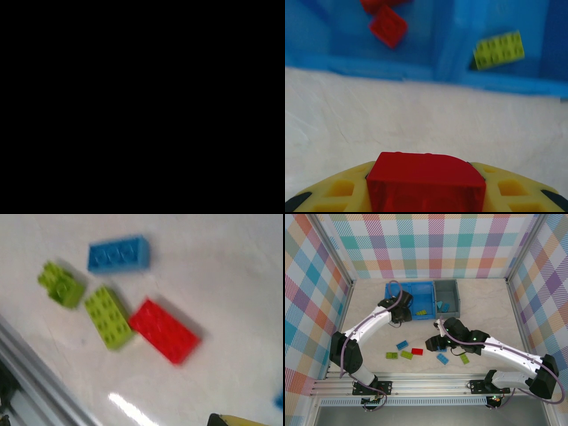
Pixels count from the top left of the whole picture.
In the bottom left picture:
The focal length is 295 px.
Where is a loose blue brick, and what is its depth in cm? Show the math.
Position in the image: (118, 255)
Endpoints: (88, 258), (150, 251)
Apparent size = sqrt((150 - 88)^2 + (258 - 251)^2) = 62 px
True size ≈ 6.8 cm
Distance from the camera = focal length * true size / apparent size = 295 * 6.8 / 62 = 32.4 cm
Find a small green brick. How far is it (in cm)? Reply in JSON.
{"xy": [61, 283], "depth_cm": 34.1}
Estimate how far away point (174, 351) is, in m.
0.25
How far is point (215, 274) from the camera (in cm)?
26.5
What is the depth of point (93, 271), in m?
0.32
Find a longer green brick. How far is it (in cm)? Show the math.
Position in the image: (108, 315)
Endpoints: (95, 291), (124, 345)
Apparent size = sqrt((124 - 95)^2 + (345 - 291)^2) = 61 px
True size ≈ 6.5 cm
Distance from the camera = focal length * true size / apparent size = 295 * 6.5 / 61 = 31.4 cm
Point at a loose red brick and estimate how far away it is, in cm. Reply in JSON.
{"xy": [163, 329], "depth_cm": 26.3}
